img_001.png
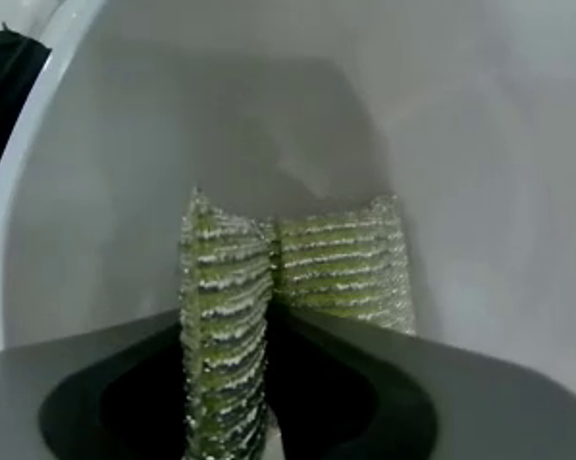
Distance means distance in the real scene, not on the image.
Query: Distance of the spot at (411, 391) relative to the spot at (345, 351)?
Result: About 0.8 in.
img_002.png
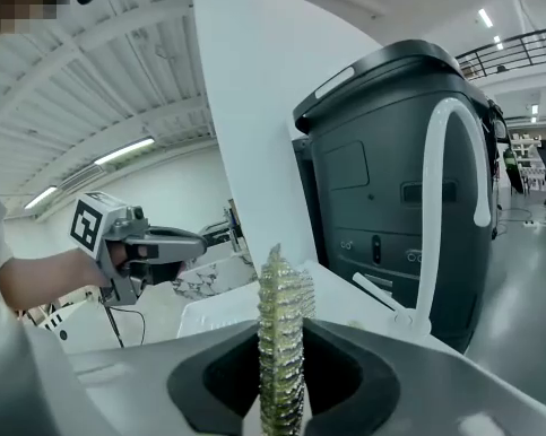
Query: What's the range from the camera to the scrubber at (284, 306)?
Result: About 3.1 in.
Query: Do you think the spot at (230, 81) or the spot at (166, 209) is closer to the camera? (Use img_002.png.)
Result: The spot at (230, 81).
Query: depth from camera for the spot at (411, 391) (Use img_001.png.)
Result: About 2.4 in.
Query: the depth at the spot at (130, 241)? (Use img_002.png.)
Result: About 7.6 in.
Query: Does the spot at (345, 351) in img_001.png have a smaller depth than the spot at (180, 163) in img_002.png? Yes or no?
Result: Yes.
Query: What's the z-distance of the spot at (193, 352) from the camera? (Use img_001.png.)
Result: About 3.2 in.
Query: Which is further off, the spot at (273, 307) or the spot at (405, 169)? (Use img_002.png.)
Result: The spot at (405, 169).
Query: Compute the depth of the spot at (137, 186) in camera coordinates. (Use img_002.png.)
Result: About 132.9 in.
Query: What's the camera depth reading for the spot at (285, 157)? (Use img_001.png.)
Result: About 7.0 in.
